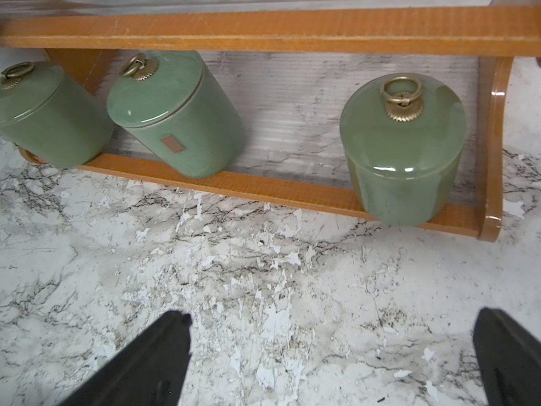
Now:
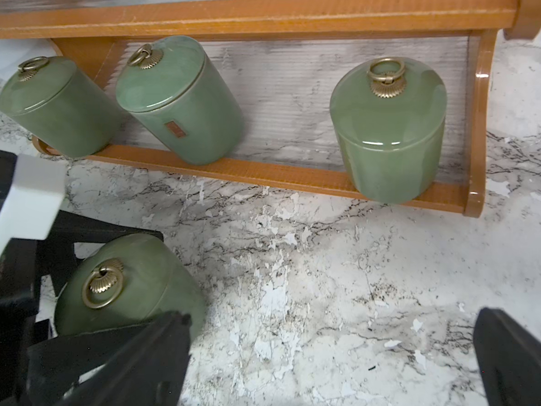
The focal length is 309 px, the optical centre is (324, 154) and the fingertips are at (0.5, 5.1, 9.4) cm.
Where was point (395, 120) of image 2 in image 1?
[410, 145]
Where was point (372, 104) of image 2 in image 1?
[386, 126]
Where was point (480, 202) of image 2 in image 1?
[498, 227]
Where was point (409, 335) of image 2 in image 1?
[420, 364]
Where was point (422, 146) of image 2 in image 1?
[439, 174]
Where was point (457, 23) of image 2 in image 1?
[490, 50]
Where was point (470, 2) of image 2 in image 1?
[505, 28]
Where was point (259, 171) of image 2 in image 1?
[260, 187]
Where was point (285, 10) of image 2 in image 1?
[295, 28]
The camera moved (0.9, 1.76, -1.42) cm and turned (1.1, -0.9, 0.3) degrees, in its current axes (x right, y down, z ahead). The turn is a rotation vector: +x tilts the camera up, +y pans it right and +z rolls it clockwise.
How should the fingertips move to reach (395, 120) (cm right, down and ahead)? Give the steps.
Match in image 1: (410, 145)
Lens distortion: small
Corrected for the turn = (410, 145) rotated by (-1.1, 0.9, -0.3) degrees = (415, 150)
Shift in y = 150 - 120 = 30 px
Pixels from centre = 150 - 154 = -4 px
Depth = (focal length * move down - pixels from centre * move ahead) / shift = (309 * 1.76 - (-4) * (-1.42)) / 30 = (543.84 - 5.68) / 30 = 538.16 / 30 = 17.9 cm
Right of the camera ≈ 4.1 cm
Down from the camera ≈ -1.8 cm
Offset = (right, down, depth) - fingertips = (4.1, -1.8, 17.9) - (0.5, 5.1, 9.4) = (3.6, -6.9, 8.5) cm
Is that point where the fingertips would close? no
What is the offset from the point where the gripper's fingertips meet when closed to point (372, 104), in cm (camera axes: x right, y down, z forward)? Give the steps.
Match in image 1: (386, 126)
Lens distortion: small
Corrected for the turn = (386, 126) rotated by (-1.1, 0.9, -0.3) degrees = (391, 132)
Shift in y = 132 - 104 = 28 px
Pixels from centre = 132 - 154 = -22 px
Depth = (focal length * move down - pixels from centre * move ahead) / shift = (309 * 1.76 - (-22) * (-1.42)) / 28 = (543.84 - 31.24) / 28 = 512.6 / 28 = 18.3 cm
Right of the camera ≈ 2.9 cm
Down from the camera ≈ -2.8 cm
Offset = (right, down, depth) - fingertips = (2.9, -2.8, 18.3) - (0.5, 5.1, 9.4) = (2.4, -7.9, 8.9) cm
Is that point where the fingertips would close? no
